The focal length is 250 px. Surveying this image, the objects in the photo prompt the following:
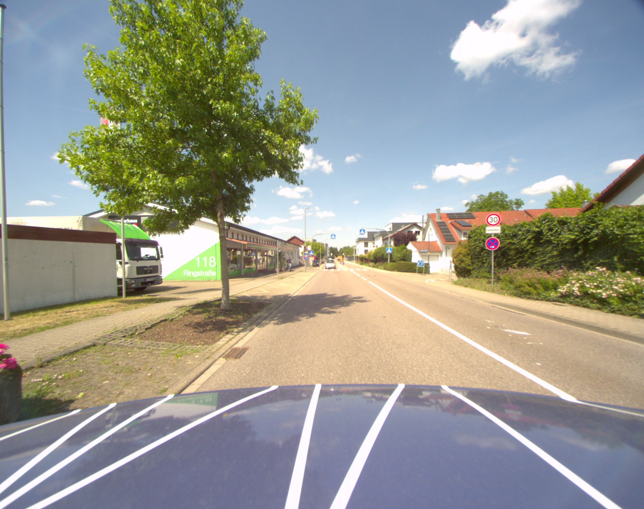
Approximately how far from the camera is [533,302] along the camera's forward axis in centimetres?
900

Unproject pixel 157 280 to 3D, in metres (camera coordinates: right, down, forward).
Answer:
(-8.12, 1.30, 11.95)

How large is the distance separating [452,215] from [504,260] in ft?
83.8

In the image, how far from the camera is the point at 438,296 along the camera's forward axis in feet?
37.3

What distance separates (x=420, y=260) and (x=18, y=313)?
2771 centimetres

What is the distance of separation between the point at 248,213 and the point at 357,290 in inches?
292

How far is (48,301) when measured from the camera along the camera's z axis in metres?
7.06

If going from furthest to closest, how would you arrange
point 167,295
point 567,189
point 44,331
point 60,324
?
1. point 567,189
2. point 167,295
3. point 60,324
4. point 44,331

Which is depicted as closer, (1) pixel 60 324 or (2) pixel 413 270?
(1) pixel 60 324

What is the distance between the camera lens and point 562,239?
9350 millimetres

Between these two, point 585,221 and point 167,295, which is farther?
point 167,295

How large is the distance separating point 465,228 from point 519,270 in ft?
69.3

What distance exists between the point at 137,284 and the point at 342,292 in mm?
9414

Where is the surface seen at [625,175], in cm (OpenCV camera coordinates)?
(1415, -369, 1180)

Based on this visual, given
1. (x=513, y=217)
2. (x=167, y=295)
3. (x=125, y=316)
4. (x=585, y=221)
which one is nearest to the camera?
(x=125, y=316)

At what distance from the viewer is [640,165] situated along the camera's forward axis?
11.3 meters

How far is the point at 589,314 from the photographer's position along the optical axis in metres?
6.98

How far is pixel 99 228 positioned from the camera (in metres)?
11.0

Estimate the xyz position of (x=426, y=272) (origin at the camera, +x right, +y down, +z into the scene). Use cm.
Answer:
(1167, 203, 2762)

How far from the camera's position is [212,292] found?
11636 mm

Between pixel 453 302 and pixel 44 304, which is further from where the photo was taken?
pixel 453 302

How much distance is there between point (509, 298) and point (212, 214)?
11.8 metres

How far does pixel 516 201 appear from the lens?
200 feet
